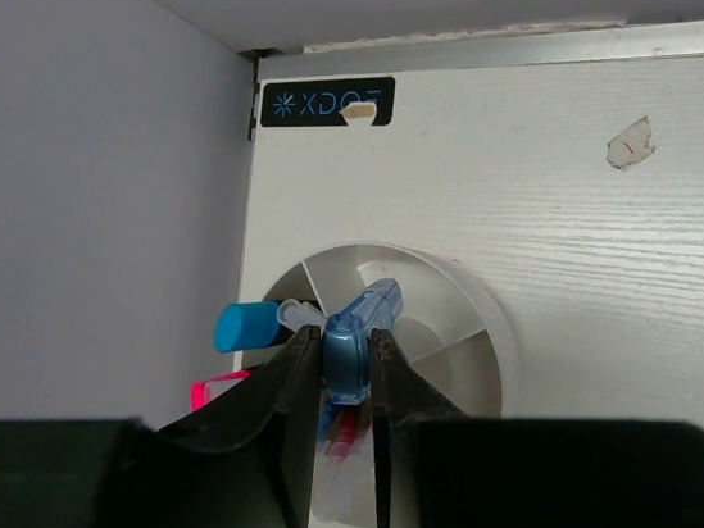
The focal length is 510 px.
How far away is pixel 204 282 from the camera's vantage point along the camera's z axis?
427 mm

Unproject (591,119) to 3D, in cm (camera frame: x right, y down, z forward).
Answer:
(14.6, -8.8, 30.3)

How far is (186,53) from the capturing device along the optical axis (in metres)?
0.390

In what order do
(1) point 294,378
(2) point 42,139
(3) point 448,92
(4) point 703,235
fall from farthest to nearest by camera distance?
(3) point 448,92
(2) point 42,139
(4) point 703,235
(1) point 294,378

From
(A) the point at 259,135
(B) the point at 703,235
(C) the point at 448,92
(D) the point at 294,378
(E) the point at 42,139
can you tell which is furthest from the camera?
(A) the point at 259,135

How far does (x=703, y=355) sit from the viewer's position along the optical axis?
0.272m

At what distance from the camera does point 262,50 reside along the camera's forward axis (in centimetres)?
42.9

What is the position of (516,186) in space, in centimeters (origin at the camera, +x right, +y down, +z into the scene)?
(10.5, -4.9, 32.0)

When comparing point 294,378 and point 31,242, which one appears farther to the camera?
point 31,242

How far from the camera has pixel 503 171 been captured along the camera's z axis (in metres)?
0.324

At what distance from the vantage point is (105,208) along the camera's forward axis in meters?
0.337

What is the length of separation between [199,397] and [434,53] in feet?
0.903

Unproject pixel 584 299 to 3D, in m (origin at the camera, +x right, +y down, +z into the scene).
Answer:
(0.141, 0.021, 0.299)

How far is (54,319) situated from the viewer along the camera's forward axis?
31.1cm

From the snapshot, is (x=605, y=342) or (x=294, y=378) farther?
(x=605, y=342)

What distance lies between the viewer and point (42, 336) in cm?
30.5

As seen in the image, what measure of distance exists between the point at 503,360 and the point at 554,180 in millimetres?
134

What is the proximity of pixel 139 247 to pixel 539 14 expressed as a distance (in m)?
0.314

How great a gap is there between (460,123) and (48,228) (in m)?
0.266

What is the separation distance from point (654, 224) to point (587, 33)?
13.0 centimetres

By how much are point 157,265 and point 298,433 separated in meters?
0.339

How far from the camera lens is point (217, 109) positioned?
42.4 cm

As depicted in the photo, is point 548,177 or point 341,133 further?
point 341,133
